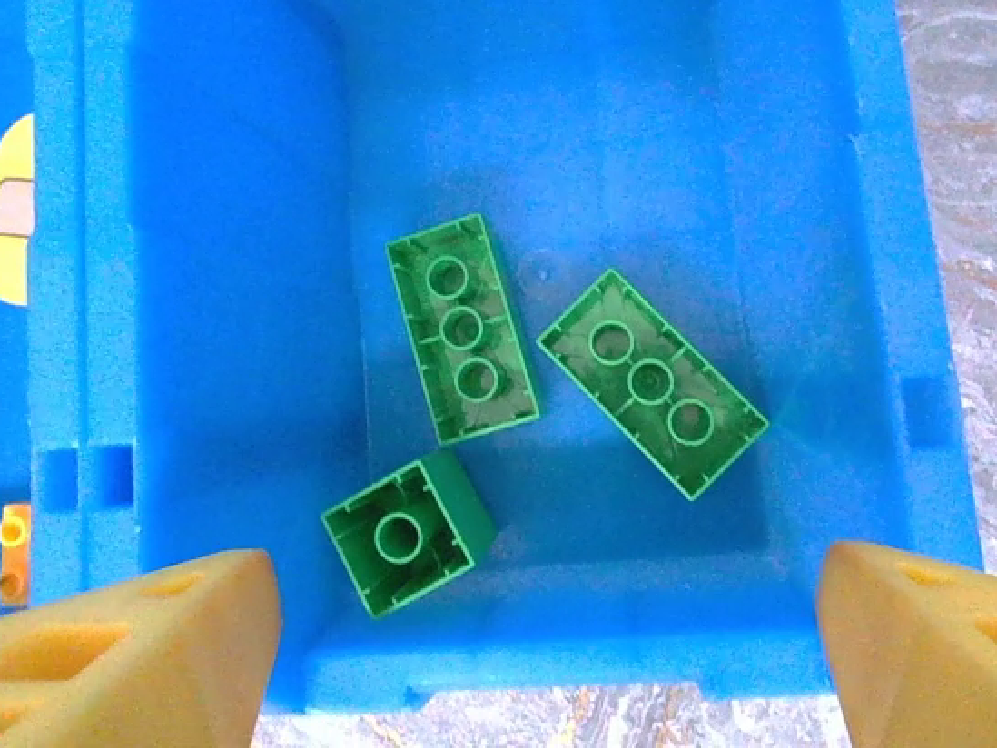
The vertical direction in the picture that takes the green rectangular brick at (614, 344) to the blue tray at (641, 71) is up.
With respect to the fingertips, the green rectangular brick at (614, 344) shows up on the right side of the frame.
In image coordinates, the gripper lies on the following side of the blue tray at (641, 71): left.
